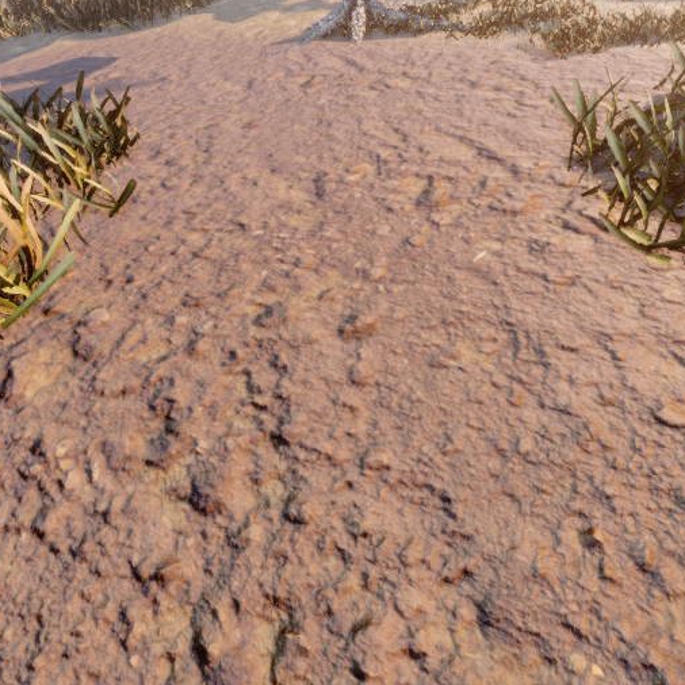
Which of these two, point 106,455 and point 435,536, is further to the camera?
point 106,455

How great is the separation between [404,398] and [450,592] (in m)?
1.12

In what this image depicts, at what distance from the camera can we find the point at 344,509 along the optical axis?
2.38 meters

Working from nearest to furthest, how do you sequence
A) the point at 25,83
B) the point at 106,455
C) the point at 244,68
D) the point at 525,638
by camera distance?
the point at 525,638 < the point at 106,455 < the point at 244,68 < the point at 25,83

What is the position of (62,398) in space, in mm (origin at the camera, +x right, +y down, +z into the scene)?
(-1974, 401, 2998)

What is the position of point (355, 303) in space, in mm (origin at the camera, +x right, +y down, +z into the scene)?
(98, -296, 3423)

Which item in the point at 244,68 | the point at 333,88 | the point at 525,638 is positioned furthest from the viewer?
the point at 244,68

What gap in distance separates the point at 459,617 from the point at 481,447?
0.90m

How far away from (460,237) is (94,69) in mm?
11566

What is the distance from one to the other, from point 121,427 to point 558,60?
8661 millimetres

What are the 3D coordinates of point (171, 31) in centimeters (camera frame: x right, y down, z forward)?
(-505, -910, 1305)

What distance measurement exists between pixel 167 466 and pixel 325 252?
2279mm

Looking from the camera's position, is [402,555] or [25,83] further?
[25,83]

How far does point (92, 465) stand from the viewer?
2670mm

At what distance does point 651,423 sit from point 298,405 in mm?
2098

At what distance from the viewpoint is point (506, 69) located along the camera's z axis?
7461 millimetres

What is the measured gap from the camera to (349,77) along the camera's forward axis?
26.6 ft

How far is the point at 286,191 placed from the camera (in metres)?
4.98

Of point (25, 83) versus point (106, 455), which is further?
point (25, 83)

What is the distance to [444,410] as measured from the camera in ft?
8.88

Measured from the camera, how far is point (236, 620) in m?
2.10

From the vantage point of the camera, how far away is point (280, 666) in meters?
1.97

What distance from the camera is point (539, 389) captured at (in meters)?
2.75
